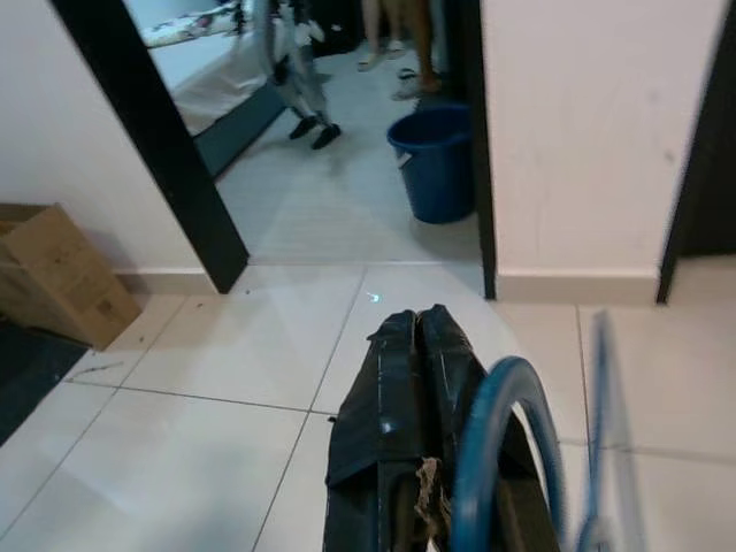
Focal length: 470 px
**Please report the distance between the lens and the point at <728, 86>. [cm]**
68.2 centimetres

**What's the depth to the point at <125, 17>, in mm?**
972 millimetres

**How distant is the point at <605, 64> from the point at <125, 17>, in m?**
0.951 metres

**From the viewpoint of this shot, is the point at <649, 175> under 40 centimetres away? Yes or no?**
no

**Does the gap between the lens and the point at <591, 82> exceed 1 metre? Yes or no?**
no

